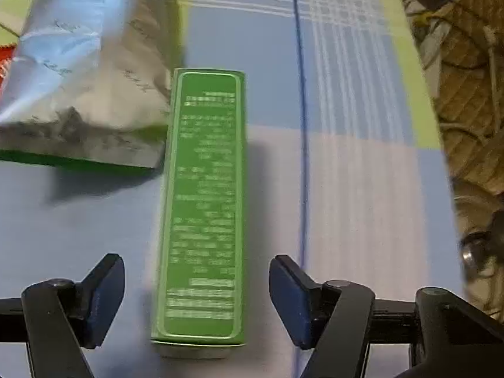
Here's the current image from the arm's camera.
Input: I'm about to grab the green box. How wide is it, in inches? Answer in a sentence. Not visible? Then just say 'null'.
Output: My estimate is 1.1 inches.
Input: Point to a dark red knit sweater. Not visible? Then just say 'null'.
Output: null
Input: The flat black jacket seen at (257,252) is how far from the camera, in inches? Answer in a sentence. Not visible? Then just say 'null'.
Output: null
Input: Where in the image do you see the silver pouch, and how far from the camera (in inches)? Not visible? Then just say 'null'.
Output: (90,64), 7.7 inches
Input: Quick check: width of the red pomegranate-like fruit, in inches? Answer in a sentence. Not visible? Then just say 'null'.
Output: null
